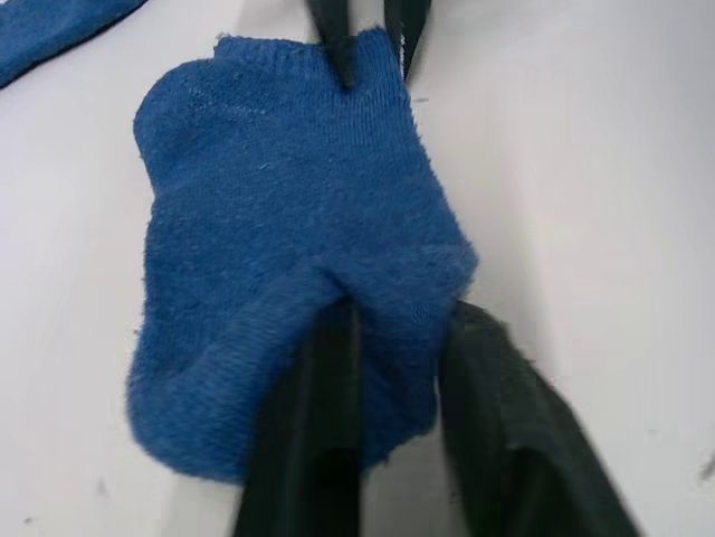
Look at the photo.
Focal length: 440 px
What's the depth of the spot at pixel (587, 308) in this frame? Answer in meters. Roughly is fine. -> about 0.09 m
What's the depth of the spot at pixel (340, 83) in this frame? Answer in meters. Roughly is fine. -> about 0.14 m
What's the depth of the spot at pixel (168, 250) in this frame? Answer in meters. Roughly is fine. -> about 0.12 m
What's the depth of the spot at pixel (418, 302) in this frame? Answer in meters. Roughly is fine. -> about 0.09 m
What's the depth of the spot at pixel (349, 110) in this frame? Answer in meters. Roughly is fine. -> about 0.14 m
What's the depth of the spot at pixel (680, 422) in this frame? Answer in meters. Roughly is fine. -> about 0.08 m
